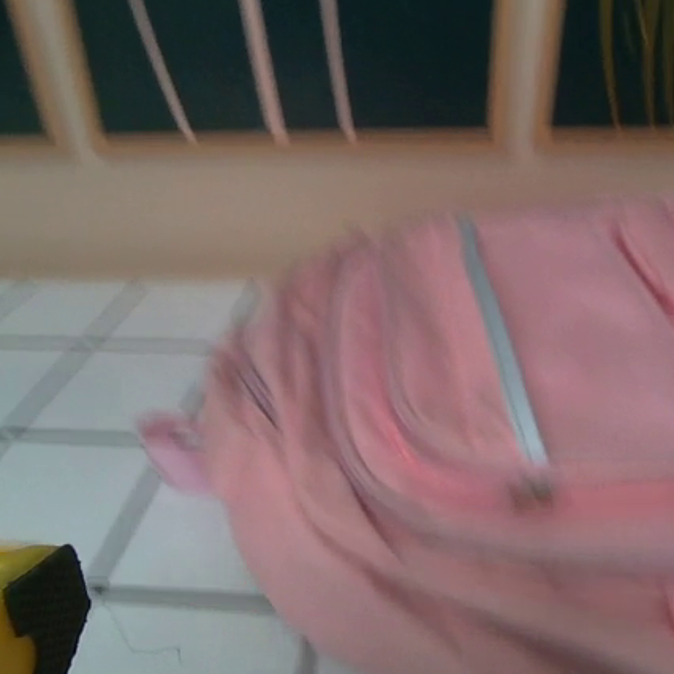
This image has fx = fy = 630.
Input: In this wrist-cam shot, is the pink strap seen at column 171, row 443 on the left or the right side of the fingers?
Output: Left.
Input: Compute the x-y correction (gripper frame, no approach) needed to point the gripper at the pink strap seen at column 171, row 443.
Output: Left by 10.8 cm, down by 11.8 cm.
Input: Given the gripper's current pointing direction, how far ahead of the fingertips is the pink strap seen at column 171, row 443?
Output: 20.0 cm.
